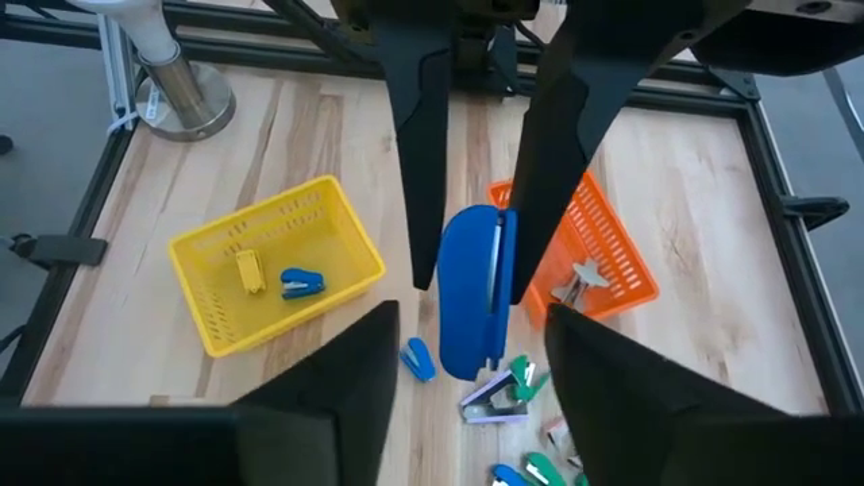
the yellow basket at (272,257) lateral side relative to the gripper - left
the orange basket at (601,250) lateral side relative to the gripper - right
tool-frame planar end effector move to the blue stapler - left 0.2 cm and up 1.0 cm
the orange basket at (601,250) along-axis offset from fingertips - 31.7 cm
forward gap from the fingertips along the gripper's axis to the yellow basket at (272,257) - 30.0 cm
the blue stapler camera range - 9.5 cm
